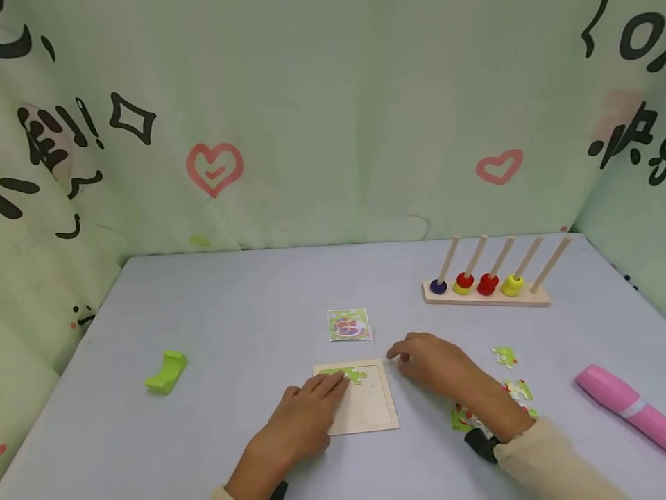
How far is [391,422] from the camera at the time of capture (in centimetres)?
46.1

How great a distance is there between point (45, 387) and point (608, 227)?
1.03 meters

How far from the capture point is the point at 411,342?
47.1 centimetres

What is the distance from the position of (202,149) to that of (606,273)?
79.8 cm

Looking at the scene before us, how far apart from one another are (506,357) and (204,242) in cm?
60.6

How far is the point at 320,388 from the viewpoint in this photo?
0.46 metres

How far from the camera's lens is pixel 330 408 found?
0.42 m

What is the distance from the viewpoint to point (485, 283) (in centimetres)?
60.7

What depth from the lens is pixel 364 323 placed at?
0.59m

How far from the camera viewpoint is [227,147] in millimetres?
591

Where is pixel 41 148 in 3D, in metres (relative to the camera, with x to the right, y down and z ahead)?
(-0.461, -0.179, 0.521)

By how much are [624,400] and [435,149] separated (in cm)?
49.3

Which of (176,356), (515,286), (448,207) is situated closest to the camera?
(176,356)

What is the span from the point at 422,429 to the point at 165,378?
36.8 centimetres

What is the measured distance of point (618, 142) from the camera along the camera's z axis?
2.055 feet

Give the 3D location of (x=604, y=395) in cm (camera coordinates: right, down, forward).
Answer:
(36.4, 21.7, 46.6)

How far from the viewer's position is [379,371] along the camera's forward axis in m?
0.52

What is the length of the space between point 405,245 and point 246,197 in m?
0.35

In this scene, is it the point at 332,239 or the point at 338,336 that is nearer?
the point at 338,336

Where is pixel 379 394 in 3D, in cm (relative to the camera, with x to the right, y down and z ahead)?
(6.6, 23.2, 49.3)

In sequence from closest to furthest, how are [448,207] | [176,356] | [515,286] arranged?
[176,356]
[515,286]
[448,207]

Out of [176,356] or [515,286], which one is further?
[515,286]

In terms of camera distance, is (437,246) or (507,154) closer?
(507,154)
